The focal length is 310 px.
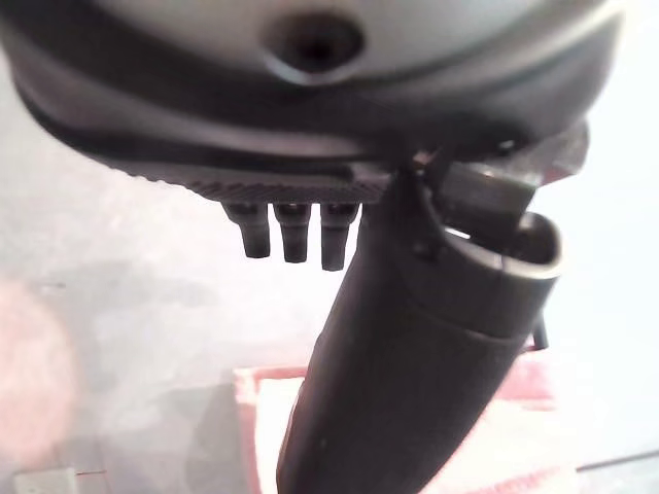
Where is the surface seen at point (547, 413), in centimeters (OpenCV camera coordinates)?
(23.2, 16.6, 33.5)

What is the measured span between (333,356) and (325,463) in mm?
35

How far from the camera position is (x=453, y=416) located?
66 millimetres

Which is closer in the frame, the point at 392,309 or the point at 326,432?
the point at 392,309

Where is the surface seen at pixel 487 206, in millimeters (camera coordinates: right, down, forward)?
(28, -9, 55)

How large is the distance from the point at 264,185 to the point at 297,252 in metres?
0.11

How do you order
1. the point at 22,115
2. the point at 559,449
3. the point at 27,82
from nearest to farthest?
the point at 27,82 → the point at 559,449 → the point at 22,115

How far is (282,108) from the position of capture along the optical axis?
0.05 meters

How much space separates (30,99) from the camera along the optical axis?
71mm

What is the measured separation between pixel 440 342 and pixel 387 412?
2.2 cm

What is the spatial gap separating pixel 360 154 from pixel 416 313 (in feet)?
0.10

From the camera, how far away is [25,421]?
0.46 metres

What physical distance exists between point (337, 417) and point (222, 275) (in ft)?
1.22

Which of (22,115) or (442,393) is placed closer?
(442,393)

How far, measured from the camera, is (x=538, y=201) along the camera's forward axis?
1.254ft

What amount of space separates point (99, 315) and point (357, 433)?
49.0 centimetres

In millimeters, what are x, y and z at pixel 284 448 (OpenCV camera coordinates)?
(-18, 70, 115)

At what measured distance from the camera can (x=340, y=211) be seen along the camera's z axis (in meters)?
0.14

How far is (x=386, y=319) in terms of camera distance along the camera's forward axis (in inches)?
2.50

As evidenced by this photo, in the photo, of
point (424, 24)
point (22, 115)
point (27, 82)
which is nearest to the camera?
point (424, 24)

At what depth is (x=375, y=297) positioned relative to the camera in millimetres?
65

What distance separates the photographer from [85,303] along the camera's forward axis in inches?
17.05

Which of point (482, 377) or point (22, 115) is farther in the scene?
point (22, 115)
